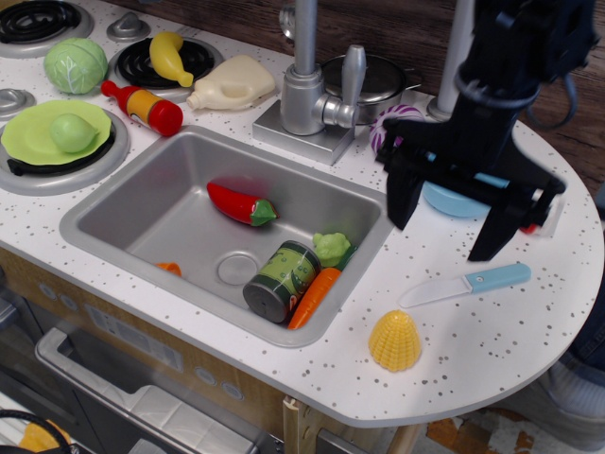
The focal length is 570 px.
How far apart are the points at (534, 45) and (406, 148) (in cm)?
9.4
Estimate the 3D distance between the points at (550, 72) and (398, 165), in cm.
9.5
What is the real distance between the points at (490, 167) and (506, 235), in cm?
4.2
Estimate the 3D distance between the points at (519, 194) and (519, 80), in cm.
6.9
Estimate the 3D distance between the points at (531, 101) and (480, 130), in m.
0.028
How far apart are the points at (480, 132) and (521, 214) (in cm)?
5.1
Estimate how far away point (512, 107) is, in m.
0.267
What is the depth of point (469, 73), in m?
0.278
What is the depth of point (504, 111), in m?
0.268
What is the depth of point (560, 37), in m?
0.242
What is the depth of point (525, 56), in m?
0.251
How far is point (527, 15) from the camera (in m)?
0.254
